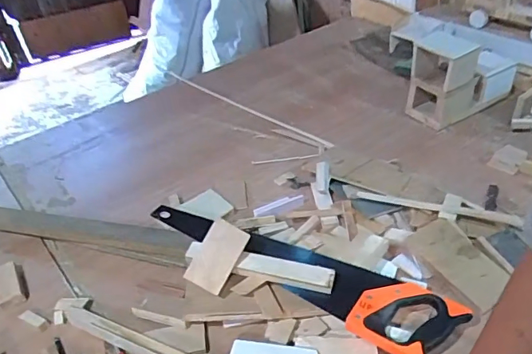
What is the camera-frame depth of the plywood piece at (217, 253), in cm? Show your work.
Edges: (234, 225), (197, 287)
Real span parallel to the image plane ≈ 10.8 cm
Span in pixels = √((234 − 197)² + (287 − 225)²) = 72 px
Focal length ≈ 480 px
Distance from the camera = focal length × real span / span in pixels = 480 × 10.8 / 72 = 72.0 cm
